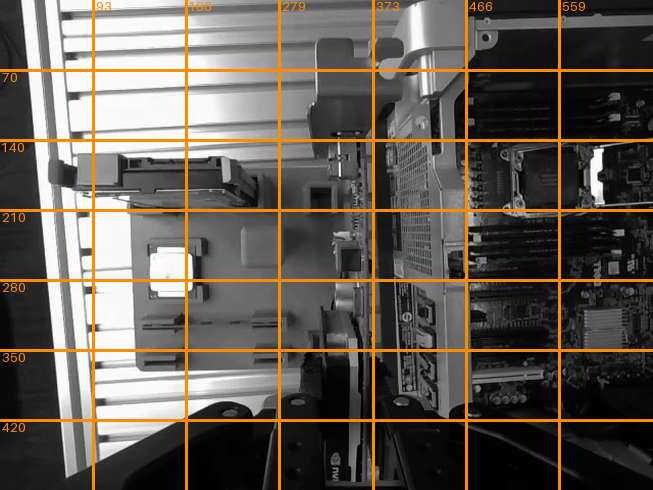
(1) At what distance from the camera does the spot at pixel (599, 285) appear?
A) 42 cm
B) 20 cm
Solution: A)
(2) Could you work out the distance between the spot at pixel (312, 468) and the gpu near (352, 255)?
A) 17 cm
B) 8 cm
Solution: B)
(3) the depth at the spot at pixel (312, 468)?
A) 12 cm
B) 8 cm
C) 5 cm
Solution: B)
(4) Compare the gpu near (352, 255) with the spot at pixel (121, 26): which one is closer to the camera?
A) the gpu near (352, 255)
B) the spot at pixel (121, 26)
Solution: A)
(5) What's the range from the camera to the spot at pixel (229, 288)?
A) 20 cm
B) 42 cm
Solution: B)
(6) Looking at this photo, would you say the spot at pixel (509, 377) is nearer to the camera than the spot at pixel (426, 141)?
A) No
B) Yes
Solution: A)
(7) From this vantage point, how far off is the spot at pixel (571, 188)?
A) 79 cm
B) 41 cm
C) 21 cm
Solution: B)
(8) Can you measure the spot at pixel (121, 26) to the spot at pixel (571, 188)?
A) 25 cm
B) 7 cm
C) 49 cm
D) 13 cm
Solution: C)
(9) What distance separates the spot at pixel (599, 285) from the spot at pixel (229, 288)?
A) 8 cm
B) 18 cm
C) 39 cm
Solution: C)
